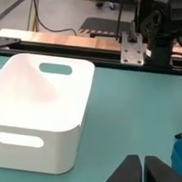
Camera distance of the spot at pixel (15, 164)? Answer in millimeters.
396 millimeters
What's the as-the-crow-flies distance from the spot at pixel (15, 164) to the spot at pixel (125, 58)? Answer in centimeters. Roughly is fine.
37 centimeters
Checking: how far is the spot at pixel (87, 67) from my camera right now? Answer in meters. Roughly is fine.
0.51 meters
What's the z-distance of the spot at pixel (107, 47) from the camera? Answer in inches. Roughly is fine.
29 inches
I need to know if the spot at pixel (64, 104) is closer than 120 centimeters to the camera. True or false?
true
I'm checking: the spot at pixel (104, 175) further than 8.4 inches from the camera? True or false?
true
